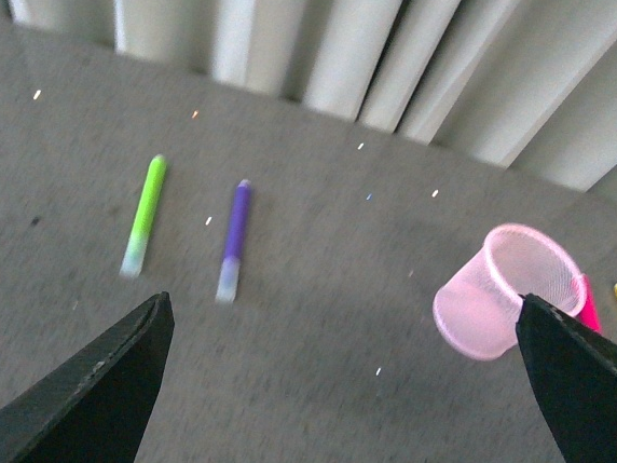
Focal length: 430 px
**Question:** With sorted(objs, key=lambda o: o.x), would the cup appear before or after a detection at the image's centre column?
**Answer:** after

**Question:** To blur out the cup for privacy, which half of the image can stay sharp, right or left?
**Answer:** left

